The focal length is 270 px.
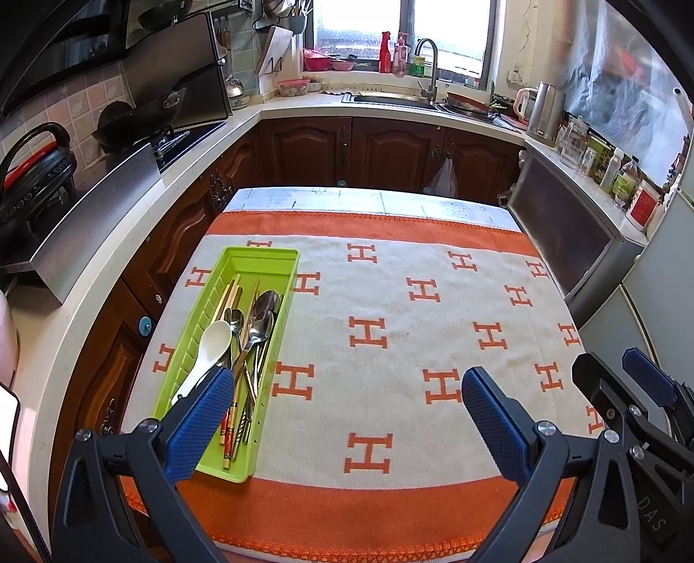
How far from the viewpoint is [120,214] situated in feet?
1.157

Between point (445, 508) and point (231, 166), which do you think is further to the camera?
point (231, 166)

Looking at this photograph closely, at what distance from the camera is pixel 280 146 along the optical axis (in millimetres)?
963

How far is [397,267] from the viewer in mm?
420

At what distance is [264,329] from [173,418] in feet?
0.811

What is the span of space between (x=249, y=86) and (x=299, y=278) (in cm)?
104.0

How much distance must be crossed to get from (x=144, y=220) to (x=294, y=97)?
1.020 metres

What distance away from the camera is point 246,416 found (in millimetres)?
254

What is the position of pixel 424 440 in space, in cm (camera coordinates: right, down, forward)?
(8.4, 16.9, 24.7)

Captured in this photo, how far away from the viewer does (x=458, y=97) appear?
94.7 cm

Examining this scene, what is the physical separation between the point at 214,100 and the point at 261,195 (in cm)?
55.2

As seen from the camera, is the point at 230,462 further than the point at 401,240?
No

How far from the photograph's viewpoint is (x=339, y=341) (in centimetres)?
33.0

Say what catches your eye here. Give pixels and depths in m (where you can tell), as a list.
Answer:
- lime green utensil tray [276, 257]: 0.384 m
- kettle [545, 107]
- white spoon [210, 346]: 0.295 m
- stove [170, 138]: 0.613 m
- grey cabinet [567, 240]: 0.669 m
- sink [391, 98]: 1.094 m

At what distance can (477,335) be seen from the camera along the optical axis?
13.36 inches

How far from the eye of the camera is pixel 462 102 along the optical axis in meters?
0.945

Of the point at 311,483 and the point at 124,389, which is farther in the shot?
the point at 124,389

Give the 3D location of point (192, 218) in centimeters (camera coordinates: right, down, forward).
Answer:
(-37.1, -15.7, 56.7)
